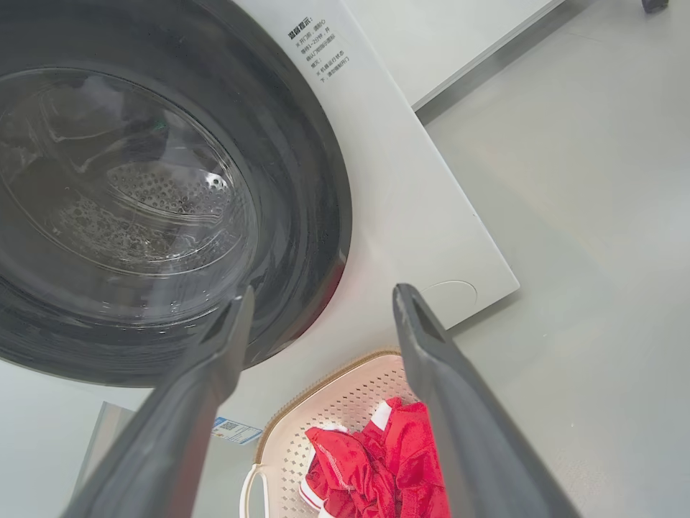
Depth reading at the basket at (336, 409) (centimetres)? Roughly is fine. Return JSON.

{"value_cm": 53}

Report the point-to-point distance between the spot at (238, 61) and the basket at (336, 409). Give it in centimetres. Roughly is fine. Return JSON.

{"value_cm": 46}

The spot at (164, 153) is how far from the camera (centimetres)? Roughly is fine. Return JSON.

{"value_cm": 39}

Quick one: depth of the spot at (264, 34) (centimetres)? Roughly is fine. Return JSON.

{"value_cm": 29}

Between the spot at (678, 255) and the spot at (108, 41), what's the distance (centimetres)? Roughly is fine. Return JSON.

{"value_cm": 67}

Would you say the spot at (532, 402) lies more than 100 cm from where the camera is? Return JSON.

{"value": false}

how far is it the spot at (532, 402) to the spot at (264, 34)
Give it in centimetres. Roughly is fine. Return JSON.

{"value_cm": 52}

